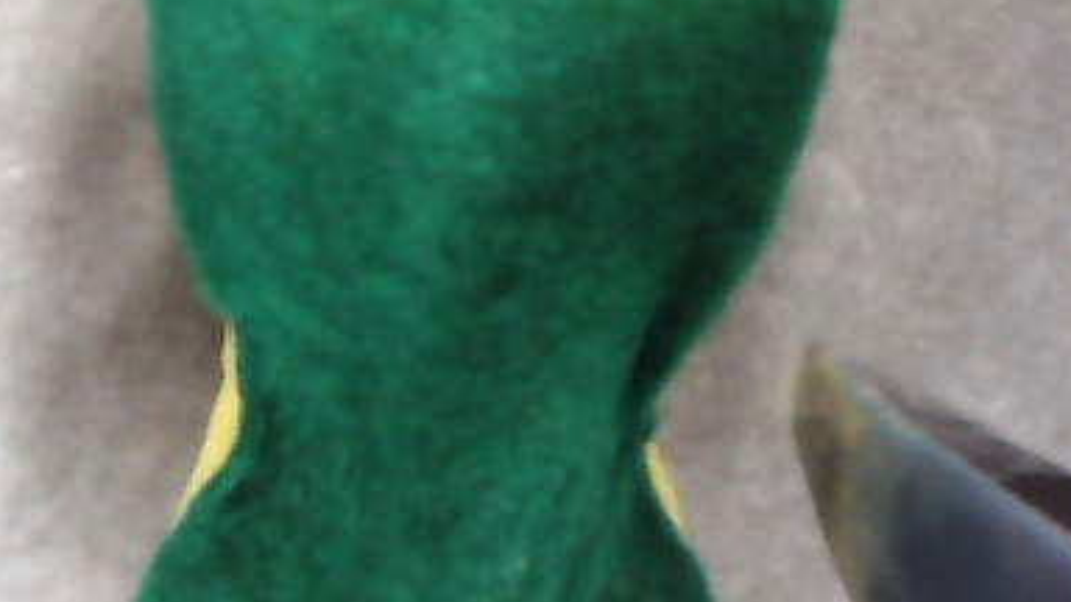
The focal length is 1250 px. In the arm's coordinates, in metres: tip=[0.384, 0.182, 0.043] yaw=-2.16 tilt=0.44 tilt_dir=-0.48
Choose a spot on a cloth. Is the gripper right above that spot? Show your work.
Cloth: at (469, 299)
Going straight down, the gripper lands at: (375, 432)
Gap right in the picture ~ 0.009 m
Gap up in the picture ~ 0.013 m
Picture right, in the arm's axes = (cos(yaw), sin(yaw)) = (cos(-2.16), sin(-2.16)) = (-0.556, -0.831)
Picture up, in the arm's axes = (-sin(yaw), cos(yaw)) = (0.831, -0.556)
Move = gap right * picture right + gap up * picture up = 0.009 * (-0.556, -0.831) + 0.013 * (0.831, -0.556) = (0.006, -0.015) m
Target = tip + move = (0.384, 0.182) + (0.006, -0.015) = (0.390, 0.167) m
Length of the move = sqrt(0.006**2 + (-0.015)**2) = 0.016 m
Lined up (within 0.02 m)? 0.016 < 0.02, so yes
